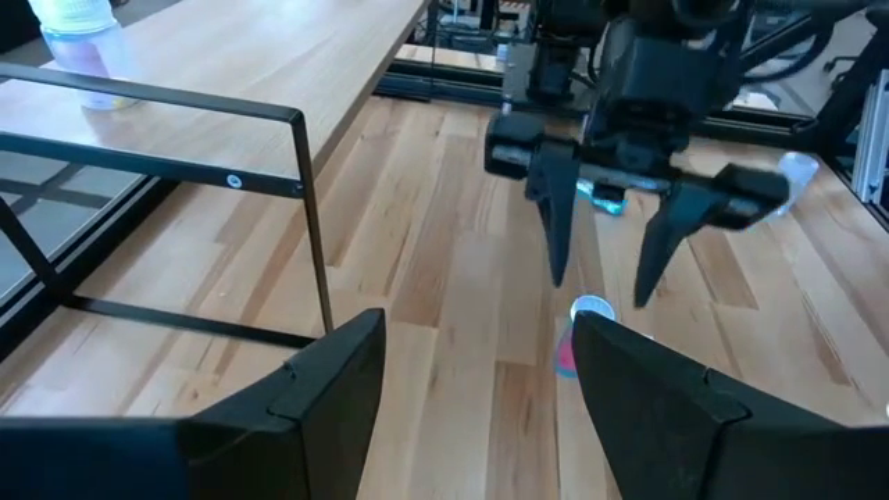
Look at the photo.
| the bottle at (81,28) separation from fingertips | 27.1 cm |
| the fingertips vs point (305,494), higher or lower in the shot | higher |
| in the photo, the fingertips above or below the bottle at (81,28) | below |
